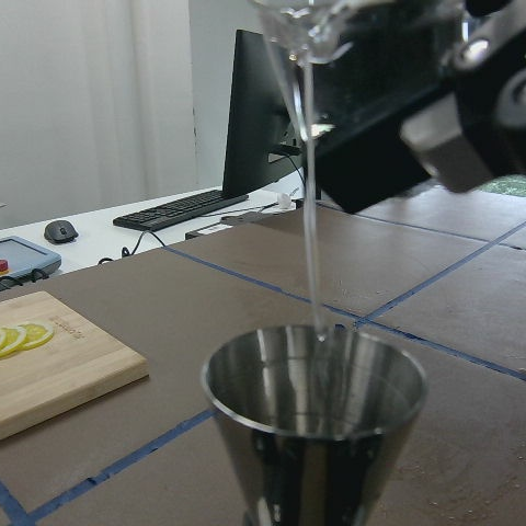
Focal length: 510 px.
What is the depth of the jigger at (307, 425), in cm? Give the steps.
Physical size: about 7.2 cm
Edge pixels: (217, 425), (411, 425)
Size in the image = 411 - 217 = 194 px
Distance from the camera = focal length * physical size / size in the image = 510 * 7.2 / 194 = 18.9 cm
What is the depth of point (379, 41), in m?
0.105
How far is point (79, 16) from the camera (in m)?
2.560
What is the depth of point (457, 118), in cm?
9.4
